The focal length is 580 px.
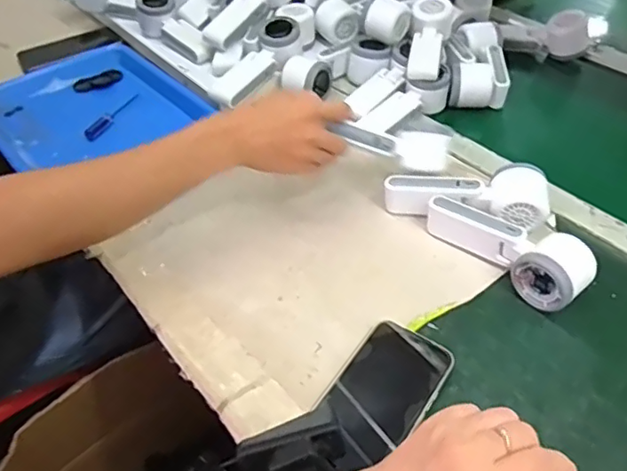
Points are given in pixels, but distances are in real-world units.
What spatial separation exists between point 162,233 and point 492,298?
36.1 cm

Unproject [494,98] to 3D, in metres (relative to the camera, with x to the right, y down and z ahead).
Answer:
(0.249, -0.189, 0.795)

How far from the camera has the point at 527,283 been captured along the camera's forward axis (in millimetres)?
546

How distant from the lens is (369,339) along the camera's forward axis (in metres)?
0.52

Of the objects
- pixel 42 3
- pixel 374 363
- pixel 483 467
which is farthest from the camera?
pixel 42 3

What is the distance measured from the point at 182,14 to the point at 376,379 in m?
0.69

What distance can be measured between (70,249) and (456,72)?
0.55m

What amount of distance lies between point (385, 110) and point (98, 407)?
632 millimetres

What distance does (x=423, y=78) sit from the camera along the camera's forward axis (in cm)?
76.6

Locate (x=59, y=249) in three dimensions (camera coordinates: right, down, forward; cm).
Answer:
(-22.9, 1.2, 51.9)

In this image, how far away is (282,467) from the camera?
36.9 centimetres

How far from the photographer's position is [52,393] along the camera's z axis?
2.833ft

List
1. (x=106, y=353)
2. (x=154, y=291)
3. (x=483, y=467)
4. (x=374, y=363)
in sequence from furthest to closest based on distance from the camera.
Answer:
(x=106, y=353)
(x=154, y=291)
(x=374, y=363)
(x=483, y=467)

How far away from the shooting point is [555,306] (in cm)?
53.2

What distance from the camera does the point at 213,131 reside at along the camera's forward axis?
0.56 metres

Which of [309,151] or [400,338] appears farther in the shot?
[309,151]

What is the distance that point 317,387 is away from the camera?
0.49 m

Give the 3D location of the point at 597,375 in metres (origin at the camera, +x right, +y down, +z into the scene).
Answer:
(0.243, 0.120, 0.493)

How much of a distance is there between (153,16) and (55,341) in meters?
0.52

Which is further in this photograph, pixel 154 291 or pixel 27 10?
pixel 27 10

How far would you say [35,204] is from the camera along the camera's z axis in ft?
1.57

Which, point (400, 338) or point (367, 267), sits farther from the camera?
point (367, 267)

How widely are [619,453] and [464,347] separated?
14.3 centimetres
